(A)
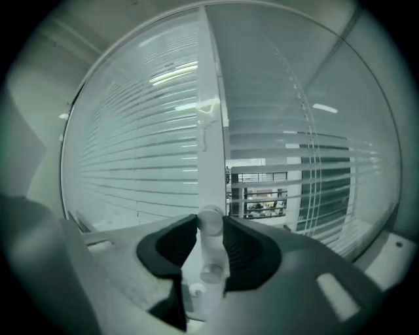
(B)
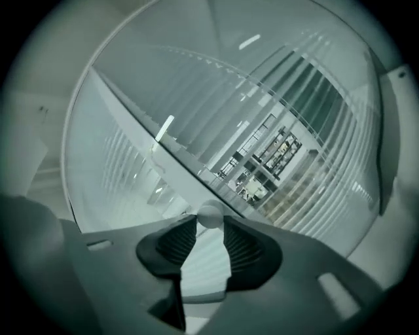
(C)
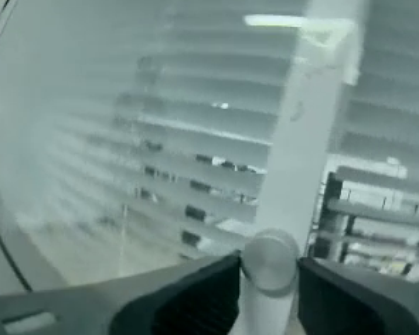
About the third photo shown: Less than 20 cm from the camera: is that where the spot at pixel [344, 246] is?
yes
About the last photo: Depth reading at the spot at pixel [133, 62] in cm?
around 22.6 cm
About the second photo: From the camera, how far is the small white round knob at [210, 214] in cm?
around 11.4 cm
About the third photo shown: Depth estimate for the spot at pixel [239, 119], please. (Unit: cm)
around 16.0 cm
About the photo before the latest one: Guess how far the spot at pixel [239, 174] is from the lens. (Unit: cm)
around 12.5 cm
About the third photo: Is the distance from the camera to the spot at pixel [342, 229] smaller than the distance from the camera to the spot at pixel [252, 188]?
yes
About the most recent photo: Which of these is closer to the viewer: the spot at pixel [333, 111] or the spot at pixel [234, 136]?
the spot at pixel [333, 111]
